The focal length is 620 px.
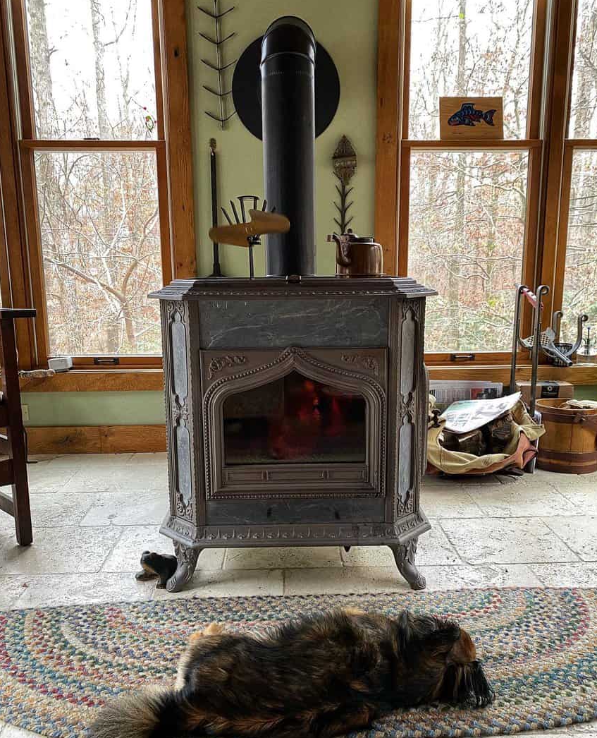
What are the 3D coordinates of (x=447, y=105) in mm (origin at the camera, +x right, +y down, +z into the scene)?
(801, -1418, 3339)

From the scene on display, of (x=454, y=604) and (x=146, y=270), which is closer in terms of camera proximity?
(x=454, y=604)

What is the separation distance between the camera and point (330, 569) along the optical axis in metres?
2.13

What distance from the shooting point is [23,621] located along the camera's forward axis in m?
1.80

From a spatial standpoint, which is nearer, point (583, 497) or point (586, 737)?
point (586, 737)

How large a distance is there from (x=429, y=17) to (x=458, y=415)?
2.12 meters

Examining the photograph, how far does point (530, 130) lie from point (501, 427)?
168 cm

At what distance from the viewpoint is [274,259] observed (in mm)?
2303

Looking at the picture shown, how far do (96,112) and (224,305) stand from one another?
6.76 feet

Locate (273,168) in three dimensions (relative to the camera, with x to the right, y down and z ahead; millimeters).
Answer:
(-94, -759, 2355)

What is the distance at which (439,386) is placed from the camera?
11.1ft

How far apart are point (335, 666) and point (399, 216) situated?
2566mm

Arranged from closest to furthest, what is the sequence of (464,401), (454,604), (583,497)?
(454,604)
(583,497)
(464,401)

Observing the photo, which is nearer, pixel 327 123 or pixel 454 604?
pixel 454 604

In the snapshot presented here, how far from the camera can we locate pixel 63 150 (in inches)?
132

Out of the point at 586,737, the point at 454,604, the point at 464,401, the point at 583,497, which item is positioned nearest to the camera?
the point at 586,737

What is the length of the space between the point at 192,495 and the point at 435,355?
1961mm

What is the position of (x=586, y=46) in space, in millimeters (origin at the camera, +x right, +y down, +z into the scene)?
(1553, -1737, 3347)

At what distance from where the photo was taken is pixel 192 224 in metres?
3.32

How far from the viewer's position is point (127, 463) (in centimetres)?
332

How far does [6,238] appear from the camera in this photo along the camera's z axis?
11.0 feet

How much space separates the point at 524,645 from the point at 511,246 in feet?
7.91

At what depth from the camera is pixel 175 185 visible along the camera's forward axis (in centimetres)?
329
